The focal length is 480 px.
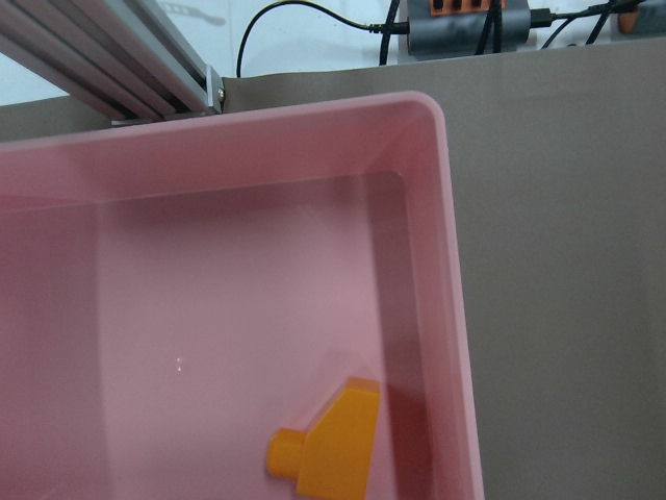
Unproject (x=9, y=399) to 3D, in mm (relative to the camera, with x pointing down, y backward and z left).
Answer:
(99, -314, 212)

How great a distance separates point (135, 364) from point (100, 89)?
0.168 meters

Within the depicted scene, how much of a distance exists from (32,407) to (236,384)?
0.136m

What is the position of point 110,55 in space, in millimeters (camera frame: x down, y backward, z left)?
(-87, -216, 101)

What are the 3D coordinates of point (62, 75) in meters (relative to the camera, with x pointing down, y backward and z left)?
(-0.083, -0.231, 0.130)

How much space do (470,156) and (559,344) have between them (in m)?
0.126

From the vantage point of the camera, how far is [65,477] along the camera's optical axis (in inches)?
12.11

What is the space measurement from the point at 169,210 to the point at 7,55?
128 mm

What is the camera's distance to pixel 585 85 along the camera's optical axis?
0.974 ft

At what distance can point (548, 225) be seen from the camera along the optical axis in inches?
11.57

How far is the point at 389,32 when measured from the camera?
1.282 feet

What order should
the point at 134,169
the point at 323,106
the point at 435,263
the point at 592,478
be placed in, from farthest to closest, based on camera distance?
the point at 592,478 > the point at 134,169 > the point at 435,263 > the point at 323,106

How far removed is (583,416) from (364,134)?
210mm

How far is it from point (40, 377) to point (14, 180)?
132 mm

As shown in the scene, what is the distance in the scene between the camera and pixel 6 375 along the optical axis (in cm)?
31.5

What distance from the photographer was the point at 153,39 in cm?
21.9

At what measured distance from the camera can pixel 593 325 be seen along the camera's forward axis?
0.946ft

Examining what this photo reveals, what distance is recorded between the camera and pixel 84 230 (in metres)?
0.318

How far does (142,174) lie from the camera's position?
0.273m

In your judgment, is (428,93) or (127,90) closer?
(127,90)

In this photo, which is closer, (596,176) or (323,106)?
(323,106)

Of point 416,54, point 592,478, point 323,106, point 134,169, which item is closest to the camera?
point 323,106

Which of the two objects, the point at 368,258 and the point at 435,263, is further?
the point at 368,258
